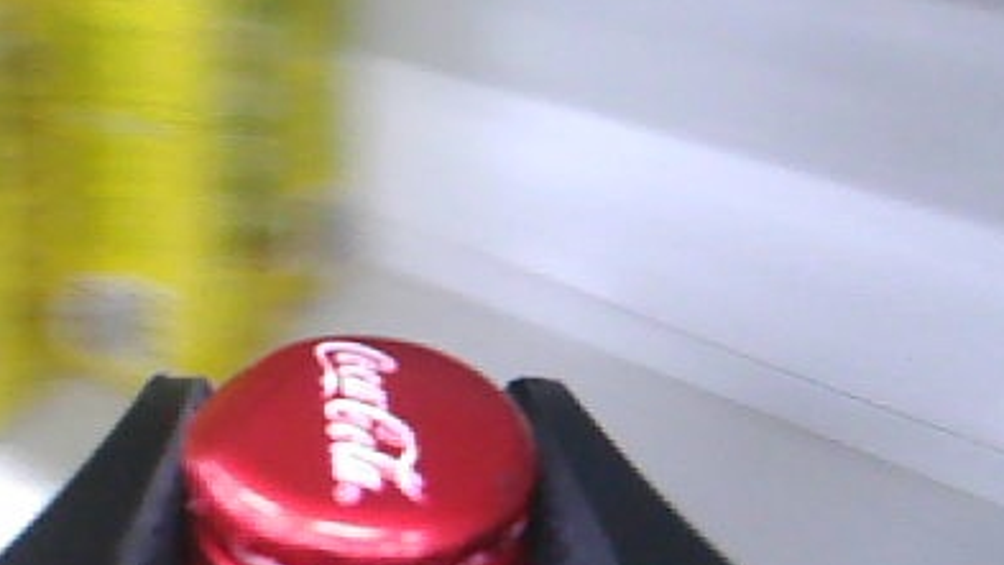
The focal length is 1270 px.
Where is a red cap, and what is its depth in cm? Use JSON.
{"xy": [364, 469], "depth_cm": 7.9}
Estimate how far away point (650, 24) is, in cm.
41.8
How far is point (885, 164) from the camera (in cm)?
39.4
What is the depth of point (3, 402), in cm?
39.5
